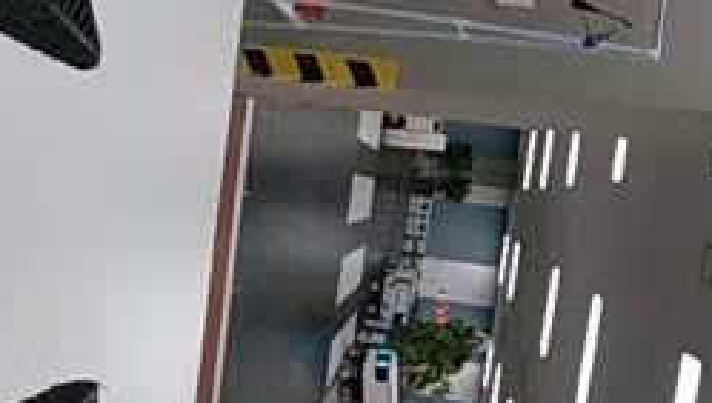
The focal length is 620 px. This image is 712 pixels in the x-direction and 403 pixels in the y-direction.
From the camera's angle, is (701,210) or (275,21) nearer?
(275,21)

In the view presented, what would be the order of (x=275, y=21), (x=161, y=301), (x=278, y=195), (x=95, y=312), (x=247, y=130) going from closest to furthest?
1. (x=95, y=312)
2. (x=161, y=301)
3. (x=275, y=21)
4. (x=247, y=130)
5. (x=278, y=195)

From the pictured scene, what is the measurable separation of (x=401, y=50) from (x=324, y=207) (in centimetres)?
346.2

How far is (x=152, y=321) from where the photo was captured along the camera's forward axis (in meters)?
0.510

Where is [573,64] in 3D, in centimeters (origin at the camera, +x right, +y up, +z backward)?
(70.4, 44.5, -203.6)

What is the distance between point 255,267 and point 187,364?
10.182 ft

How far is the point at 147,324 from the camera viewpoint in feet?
1.639

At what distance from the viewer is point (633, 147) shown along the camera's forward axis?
233.45 inches

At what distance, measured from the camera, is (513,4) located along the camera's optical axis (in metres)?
2.066

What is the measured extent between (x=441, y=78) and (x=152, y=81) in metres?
1.737

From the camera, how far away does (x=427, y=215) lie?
1291.3 centimetres

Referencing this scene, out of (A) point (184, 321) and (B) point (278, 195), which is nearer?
(A) point (184, 321)

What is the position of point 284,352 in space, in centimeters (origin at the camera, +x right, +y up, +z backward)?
(-54.4, -114.9, -463.9)

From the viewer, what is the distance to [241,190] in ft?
10.458

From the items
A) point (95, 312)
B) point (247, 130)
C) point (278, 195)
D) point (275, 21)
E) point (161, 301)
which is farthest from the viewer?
point (278, 195)

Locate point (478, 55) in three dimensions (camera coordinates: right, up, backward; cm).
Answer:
(40.6, 48.3, -208.0)

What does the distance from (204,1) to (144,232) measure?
0.675ft

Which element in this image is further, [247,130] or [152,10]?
[247,130]

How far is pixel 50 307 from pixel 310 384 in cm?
571.7

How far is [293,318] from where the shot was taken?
15.696 ft

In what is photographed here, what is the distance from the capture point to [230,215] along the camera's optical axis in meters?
3.033

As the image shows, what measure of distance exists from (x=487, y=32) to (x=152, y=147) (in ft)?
5.845

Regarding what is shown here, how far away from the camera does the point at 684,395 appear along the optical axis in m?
3.832
